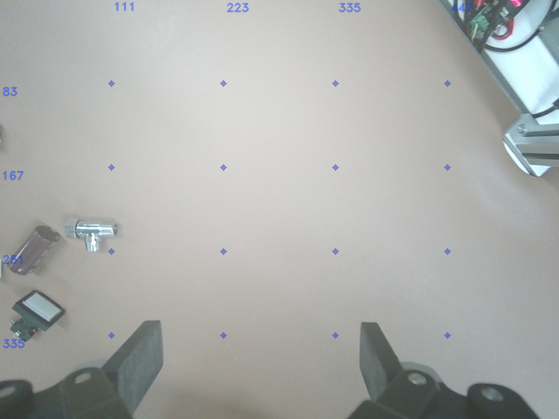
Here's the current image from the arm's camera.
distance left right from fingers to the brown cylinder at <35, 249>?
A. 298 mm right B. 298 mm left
B
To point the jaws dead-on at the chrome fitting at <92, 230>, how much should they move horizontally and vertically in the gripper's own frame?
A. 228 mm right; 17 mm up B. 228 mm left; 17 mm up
B
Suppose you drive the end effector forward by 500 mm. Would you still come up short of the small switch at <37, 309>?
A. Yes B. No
B
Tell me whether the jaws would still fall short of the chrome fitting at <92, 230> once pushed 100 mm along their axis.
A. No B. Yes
B
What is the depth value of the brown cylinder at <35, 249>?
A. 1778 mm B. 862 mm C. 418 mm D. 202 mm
C
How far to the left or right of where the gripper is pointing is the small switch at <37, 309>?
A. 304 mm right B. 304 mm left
B
